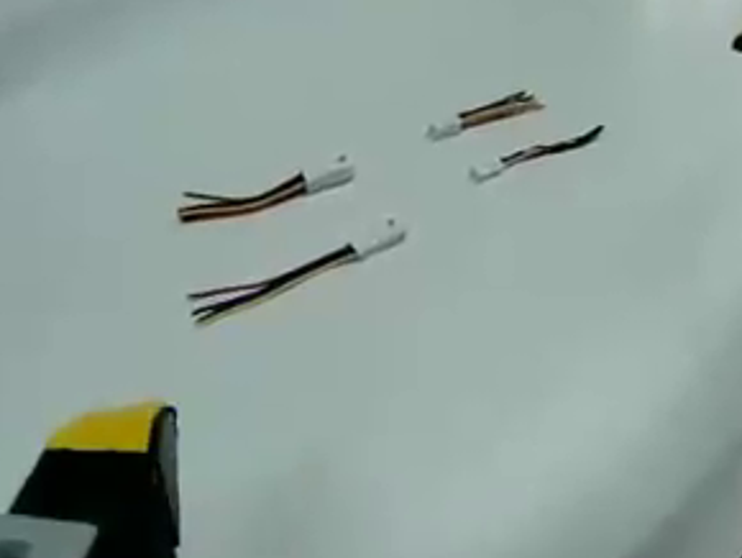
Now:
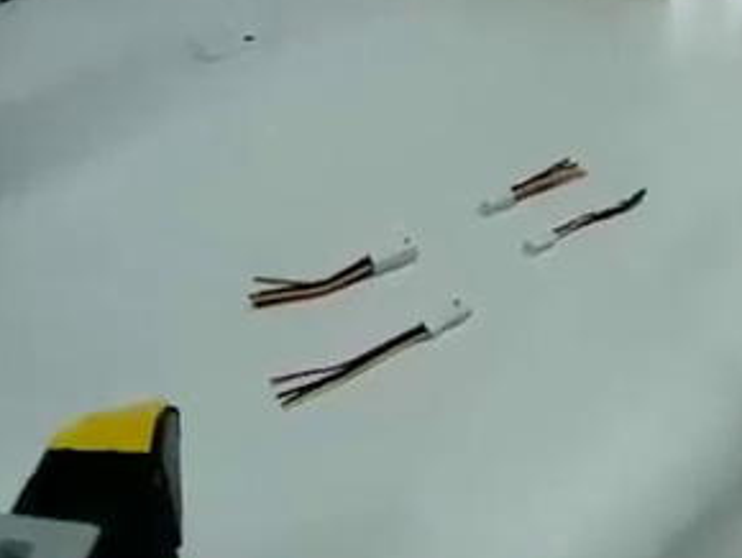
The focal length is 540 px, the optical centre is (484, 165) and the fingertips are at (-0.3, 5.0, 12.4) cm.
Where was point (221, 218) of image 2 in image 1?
[161, 137]
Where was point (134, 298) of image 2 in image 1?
[70, 216]
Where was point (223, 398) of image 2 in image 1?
[144, 315]
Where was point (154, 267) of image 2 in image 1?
[92, 185]
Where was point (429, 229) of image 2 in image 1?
[369, 150]
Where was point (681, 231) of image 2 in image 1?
[642, 175]
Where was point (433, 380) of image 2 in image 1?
[359, 303]
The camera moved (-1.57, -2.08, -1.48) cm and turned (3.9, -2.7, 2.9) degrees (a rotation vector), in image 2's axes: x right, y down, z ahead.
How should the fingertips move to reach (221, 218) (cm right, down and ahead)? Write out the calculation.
Same point in image 1: (161, 137)
Lens distortion: too large to triangulate
Depth by eye ≈ 29.6 cm
Right of the camera ≈ -15.8 cm
Down from the camera ≈ 3.2 cm
From the fingertips = (right, down, depth) - fingertips = (-15.8, 3.2, 29.6) - (-0.3, 5.0, 12.4) = (-15.5, -1.8, 17.2) cm
If I closed now, would that point be between the fingertips? no
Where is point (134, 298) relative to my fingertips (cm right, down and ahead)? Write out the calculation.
Same point in image 1: (70, 216)
Lens distortion: too large to triangulate
Depth by eye ≈ 24.0 cm
Right of the camera ≈ -18.9 cm
Down from the camera ≈ 7.2 cm
From the fingertips = (right, down, depth) - fingertips = (-18.9, 7.2, 24.0) - (-0.3, 5.0, 12.4) = (-18.6, 2.2, 11.6) cm
If I closed now, would that point be between the fingertips? no
